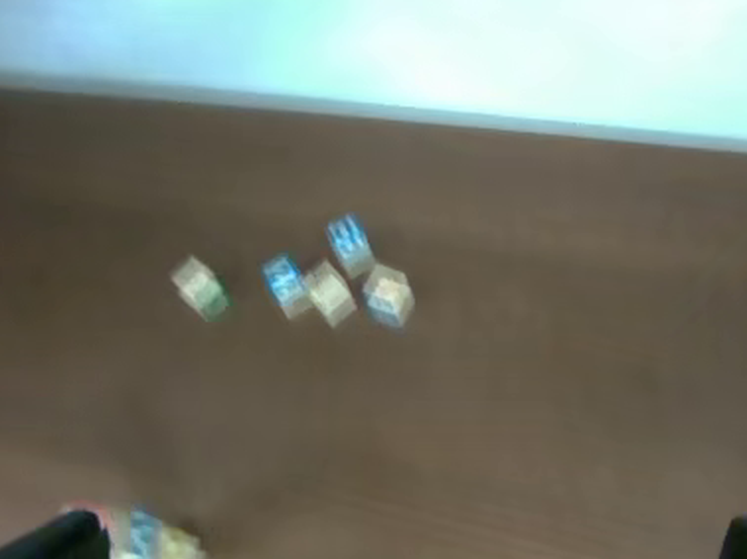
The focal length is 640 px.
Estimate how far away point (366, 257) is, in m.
0.621
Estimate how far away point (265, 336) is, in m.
0.602
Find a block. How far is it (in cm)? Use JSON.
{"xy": [329, 285], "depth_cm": 58.1}
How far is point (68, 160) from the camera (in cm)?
72.0
